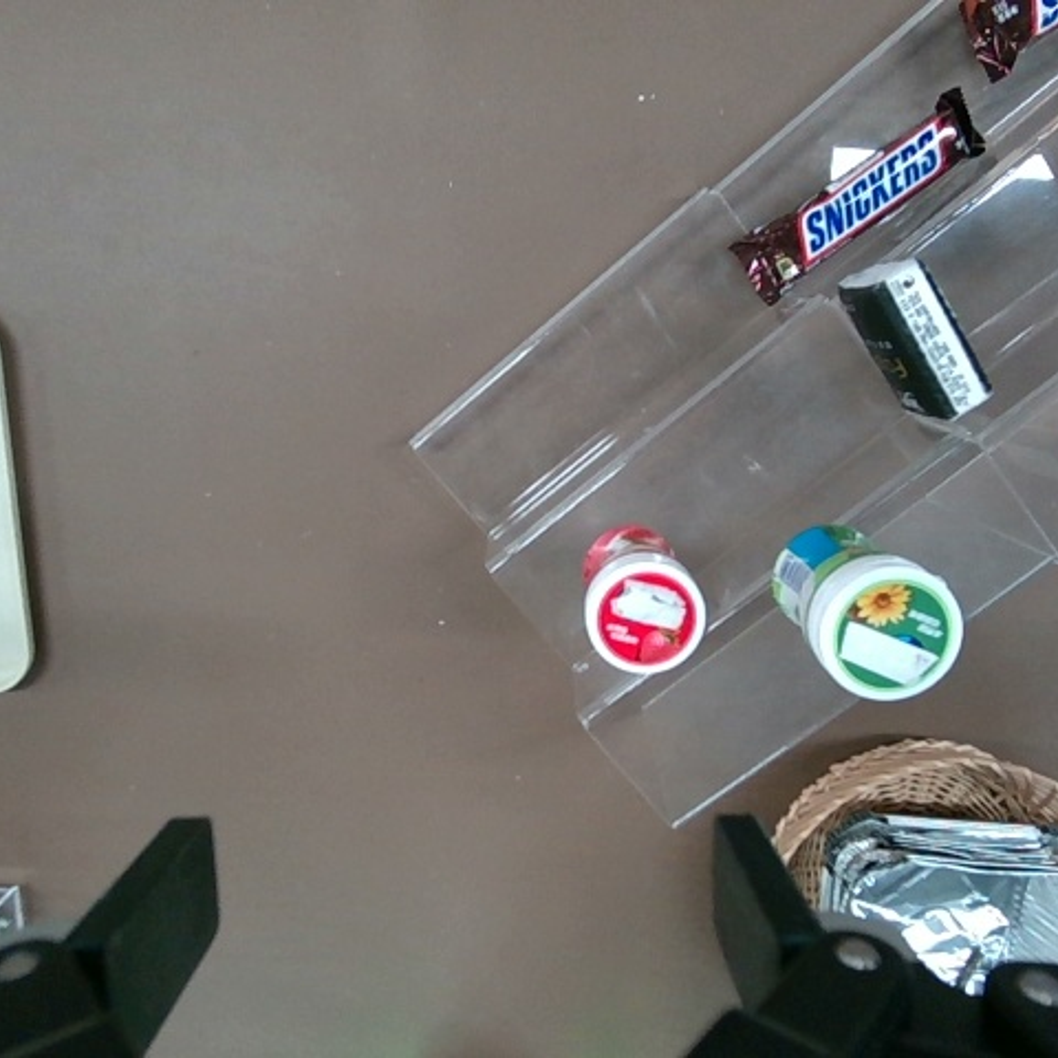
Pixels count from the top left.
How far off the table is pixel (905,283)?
Roughly 14.2 cm.
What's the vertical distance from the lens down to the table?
Roughly 54.2 cm.
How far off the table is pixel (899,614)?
Roughly 23.4 cm.
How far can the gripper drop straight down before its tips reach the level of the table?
Roughly 40.3 cm.
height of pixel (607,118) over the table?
Roughly 0.0 cm.
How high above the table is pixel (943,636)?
Roughly 23.4 cm.
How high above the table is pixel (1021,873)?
Roughly 7.3 cm.
